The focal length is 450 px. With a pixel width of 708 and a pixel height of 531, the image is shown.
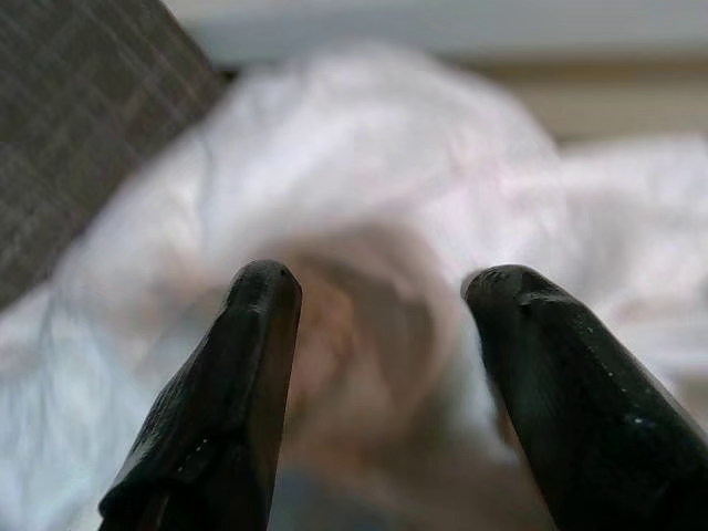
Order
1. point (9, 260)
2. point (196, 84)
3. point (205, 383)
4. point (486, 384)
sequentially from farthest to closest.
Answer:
1. point (196, 84)
2. point (9, 260)
3. point (486, 384)
4. point (205, 383)

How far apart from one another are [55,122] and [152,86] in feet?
0.201

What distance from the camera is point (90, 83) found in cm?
26.6

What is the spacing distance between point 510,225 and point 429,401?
51 millimetres

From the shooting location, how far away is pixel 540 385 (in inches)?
2.83

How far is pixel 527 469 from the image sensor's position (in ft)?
0.262

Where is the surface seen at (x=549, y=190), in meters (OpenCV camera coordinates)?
(0.054, -0.019, 0.124)

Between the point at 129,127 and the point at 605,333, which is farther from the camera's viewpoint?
the point at 129,127

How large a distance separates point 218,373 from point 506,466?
2.21 inches

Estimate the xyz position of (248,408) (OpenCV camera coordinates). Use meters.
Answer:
(-0.015, 0.020, 0.061)

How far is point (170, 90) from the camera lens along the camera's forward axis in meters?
0.294

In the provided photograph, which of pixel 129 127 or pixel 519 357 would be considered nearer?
pixel 519 357

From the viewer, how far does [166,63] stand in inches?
11.54

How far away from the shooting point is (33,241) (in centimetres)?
24.4

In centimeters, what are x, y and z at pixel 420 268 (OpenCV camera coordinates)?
(1.5, 0.2, 10.3)

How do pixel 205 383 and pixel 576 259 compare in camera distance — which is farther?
pixel 576 259

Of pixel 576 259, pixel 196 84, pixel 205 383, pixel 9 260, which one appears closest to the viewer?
pixel 205 383

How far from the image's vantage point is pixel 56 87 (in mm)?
255

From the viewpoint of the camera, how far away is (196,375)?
0.212ft

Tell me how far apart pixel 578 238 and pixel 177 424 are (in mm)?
104

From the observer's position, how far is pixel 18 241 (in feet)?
0.783

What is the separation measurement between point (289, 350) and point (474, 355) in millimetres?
36

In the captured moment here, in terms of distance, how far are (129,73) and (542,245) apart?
0.276 meters
